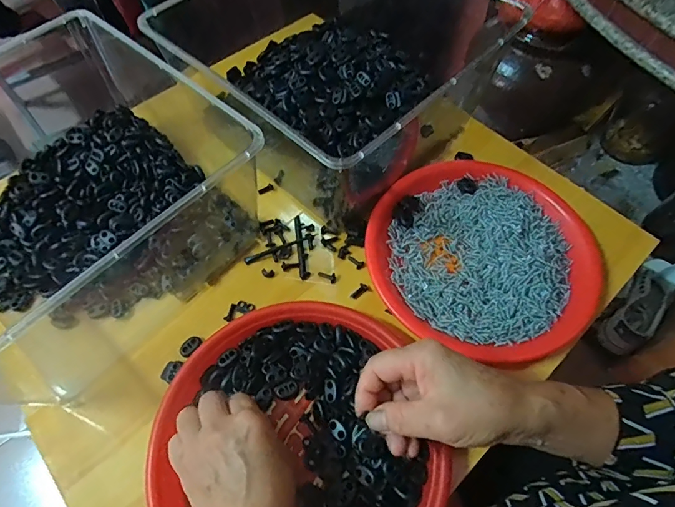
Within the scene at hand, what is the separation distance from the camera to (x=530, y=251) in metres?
0.412

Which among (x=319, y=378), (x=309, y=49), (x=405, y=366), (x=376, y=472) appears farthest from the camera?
(x=309, y=49)

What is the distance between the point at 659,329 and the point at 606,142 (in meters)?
0.557

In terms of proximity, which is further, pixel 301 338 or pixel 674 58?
pixel 674 58

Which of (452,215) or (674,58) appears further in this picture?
(674,58)

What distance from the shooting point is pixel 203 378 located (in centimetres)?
37.5

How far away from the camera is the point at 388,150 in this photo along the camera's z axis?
477 mm

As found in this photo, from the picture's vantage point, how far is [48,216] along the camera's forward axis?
452 mm

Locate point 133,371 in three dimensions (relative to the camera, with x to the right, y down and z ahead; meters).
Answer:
(-0.193, 0.111, 0.388)

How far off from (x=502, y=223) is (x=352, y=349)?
0.208 metres

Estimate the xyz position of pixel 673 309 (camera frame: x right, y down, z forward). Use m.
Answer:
(0.671, 0.112, 0.823)

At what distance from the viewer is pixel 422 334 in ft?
1.254

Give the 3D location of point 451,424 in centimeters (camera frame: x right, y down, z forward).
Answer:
(7.1, 10.6, 25.6)

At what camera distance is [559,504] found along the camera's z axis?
13.28 inches

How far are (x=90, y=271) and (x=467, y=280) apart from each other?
332 millimetres

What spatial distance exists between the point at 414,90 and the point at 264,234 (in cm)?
26.3

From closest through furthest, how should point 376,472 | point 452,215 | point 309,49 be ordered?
1. point 376,472
2. point 452,215
3. point 309,49

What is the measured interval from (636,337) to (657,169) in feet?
1.635

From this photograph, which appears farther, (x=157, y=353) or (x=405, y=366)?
(x=157, y=353)

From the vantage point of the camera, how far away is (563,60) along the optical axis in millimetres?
925

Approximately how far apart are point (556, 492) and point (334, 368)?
0.713 feet

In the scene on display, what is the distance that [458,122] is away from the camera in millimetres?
548

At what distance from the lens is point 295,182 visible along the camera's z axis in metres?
0.486
